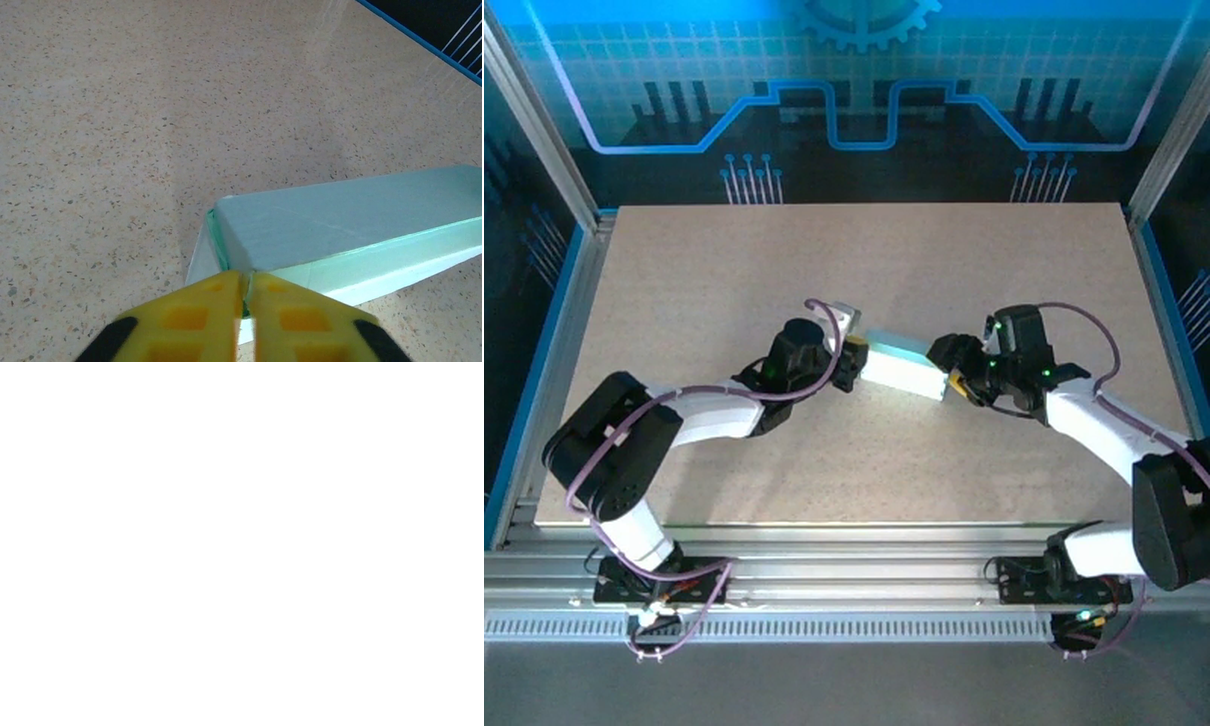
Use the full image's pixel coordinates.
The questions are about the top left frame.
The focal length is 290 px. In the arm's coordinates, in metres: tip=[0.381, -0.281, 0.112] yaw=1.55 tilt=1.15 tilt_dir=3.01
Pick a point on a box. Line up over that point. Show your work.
Box: at (346, 219)
Spot straight below the gripper: (244, 288)
Gap right in the picture ≈ 0.036 m
Gap up in the picture ≈ 0.026 m
Picture right, in the arm's axes = (cos(yaw), sin(yaw)) = (cos(1.55), sin(1.55)) = (0.021, 1.000)
Picture up, in the arm's axes = (-sin(yaw), cos(yaw)) = (-1.000, 0.021)
Move = gap right * picture right + gap up * picture up = 0.036 * (0.021, 1.000) + 0.026 * (-1.000, 0.021) = (-0.025, 0.037) m
New position = tip + move = (0.381, -0.281) + (-0.025, 0.037) = (0.356, -0.244) m
Distance to move = sqrt((-0.025)^2 + 0.037^2) = 0.045 m
Lined up to begin with (within 0.02 m)? 0.045 >= 0.02, so no
